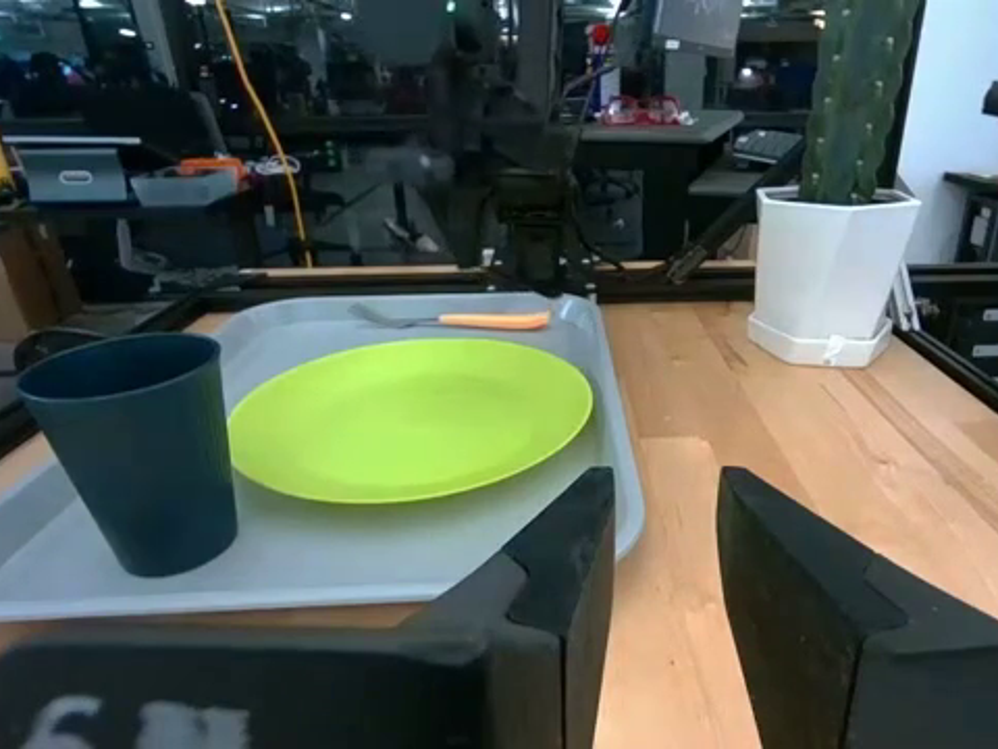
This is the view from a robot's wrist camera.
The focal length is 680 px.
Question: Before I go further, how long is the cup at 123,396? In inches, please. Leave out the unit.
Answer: 4.7

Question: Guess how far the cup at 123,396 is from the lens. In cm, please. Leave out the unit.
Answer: 28.3

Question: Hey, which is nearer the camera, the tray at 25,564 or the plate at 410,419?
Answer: tray

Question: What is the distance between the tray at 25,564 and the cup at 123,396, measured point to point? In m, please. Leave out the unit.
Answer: 0.141

